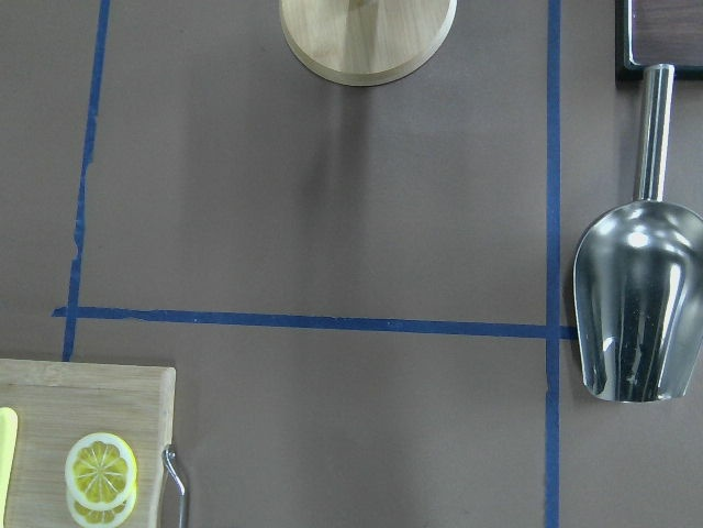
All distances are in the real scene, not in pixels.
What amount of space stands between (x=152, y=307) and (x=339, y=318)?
162 millimetres

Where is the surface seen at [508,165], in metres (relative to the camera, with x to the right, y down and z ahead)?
(0.126, -0.078, 0.412)

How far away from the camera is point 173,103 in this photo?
45.2 cm

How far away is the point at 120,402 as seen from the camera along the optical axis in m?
0.411

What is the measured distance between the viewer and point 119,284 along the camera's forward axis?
439 mm

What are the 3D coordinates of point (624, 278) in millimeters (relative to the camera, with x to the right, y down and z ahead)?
(193, 12, 361)

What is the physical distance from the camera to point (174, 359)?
0.426m

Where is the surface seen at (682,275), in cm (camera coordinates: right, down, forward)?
(23.0, 0.9, 35.4)

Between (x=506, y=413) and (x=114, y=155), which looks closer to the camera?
(x=506, y=413)

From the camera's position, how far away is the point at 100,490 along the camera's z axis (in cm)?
39.7

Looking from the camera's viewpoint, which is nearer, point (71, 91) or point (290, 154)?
point (290, 154)

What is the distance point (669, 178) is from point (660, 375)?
15.3cm

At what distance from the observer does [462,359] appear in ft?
1.310

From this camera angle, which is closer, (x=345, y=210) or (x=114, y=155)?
(x=345, y=210)

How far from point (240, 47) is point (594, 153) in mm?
314

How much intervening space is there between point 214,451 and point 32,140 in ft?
1.068

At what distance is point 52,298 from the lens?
44.4 cm

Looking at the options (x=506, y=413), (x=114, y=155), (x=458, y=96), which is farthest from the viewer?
(x=114, y=155)

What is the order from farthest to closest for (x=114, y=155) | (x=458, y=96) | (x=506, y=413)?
(x=114, y=155) → (x=458, y=96) → (x=506, y=413)

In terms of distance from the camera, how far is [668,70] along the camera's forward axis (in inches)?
13.68

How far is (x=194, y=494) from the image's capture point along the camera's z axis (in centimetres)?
41.1

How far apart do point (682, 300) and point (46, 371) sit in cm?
49.4

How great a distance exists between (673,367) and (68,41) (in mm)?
577
